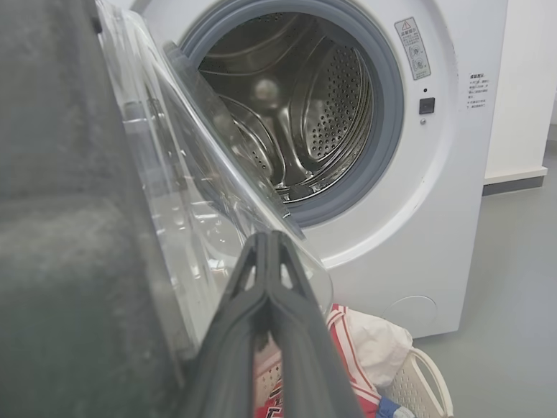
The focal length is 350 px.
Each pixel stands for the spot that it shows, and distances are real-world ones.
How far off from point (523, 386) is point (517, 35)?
984mm

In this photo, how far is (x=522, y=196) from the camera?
48.06 inches

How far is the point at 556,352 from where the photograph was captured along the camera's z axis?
0.654 metres

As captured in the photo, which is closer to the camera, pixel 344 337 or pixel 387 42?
pixel 387 42

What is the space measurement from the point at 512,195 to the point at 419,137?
94.4 centimetres

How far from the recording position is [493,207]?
1184mm

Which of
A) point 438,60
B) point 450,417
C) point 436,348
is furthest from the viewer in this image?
point 436,348

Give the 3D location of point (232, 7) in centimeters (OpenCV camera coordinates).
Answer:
(-5.8, -25.2, 44.5)

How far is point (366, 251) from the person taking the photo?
23.13 inches

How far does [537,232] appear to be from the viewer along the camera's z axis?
40.07 inches

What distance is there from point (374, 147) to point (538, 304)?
58.7cm

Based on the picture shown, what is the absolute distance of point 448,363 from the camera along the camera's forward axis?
2.187 feet

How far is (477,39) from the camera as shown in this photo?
0.461 meters

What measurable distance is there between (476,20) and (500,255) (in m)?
0.709

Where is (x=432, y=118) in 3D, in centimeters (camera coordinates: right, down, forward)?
(22.7, -13.4, 52.1)

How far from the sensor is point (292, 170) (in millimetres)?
937

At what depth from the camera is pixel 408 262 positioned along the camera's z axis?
1.992ft

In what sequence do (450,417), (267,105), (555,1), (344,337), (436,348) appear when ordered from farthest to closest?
(555,1), (267,105), (436,348), (344,337), (450,417)

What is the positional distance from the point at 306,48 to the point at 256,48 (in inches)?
4.51

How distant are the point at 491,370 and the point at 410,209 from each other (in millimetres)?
364

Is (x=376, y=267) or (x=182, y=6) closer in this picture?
(x=182, y=6)

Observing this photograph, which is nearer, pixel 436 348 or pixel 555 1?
pixel 436 348

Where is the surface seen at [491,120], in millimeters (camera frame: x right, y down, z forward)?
(311, -130, 510)
